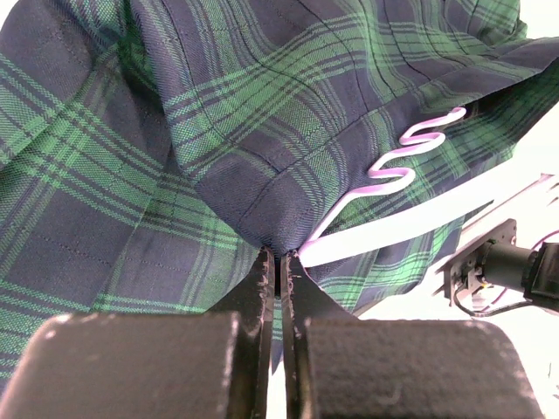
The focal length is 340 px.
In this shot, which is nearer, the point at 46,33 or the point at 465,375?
the point at 465,375

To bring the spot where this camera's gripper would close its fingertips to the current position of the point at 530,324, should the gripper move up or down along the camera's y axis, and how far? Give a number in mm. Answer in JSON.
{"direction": "down", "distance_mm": 218}

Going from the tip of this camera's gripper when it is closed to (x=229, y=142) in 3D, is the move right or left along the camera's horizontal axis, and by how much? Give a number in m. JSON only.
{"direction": "left", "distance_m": 0.023}

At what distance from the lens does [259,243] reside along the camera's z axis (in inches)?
5.54

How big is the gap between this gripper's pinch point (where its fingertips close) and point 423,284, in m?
0.352

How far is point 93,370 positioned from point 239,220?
0.114 metres

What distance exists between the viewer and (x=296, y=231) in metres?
0.141

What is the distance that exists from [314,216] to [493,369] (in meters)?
0.118

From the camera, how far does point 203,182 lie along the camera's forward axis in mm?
153

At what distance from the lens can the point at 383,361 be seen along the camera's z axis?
3.2 centimetres

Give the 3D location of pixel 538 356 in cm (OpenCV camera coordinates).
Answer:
(59.1, 33.3, 78.0)

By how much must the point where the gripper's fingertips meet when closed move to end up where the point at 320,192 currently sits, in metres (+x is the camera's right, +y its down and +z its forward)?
(0.019, -0.027, 0.006)

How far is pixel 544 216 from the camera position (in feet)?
2.124

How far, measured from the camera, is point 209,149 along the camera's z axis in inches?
6.15

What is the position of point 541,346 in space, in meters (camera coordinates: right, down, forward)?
(0.594, 0.309, 0.776)

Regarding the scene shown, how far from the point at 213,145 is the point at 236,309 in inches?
3.78

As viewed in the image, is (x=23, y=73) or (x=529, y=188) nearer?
(x=23, y=73)

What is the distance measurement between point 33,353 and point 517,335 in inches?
33.25

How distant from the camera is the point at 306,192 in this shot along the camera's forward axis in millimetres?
151

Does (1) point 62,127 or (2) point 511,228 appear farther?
(2) point 511,228

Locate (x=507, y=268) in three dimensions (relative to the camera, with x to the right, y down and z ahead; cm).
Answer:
(31.1, 7.7, 46.5)

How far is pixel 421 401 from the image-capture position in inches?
1.17

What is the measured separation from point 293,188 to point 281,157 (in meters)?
0.018

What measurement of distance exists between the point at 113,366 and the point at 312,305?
0.057 m

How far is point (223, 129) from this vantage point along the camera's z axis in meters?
0.161

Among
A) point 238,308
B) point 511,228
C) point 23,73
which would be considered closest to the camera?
point 238,308

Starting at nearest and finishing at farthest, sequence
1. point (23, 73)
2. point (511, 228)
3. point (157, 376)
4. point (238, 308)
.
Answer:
point (157, 376) → point (238, 308) → point (23, 73) → point (511, 228)
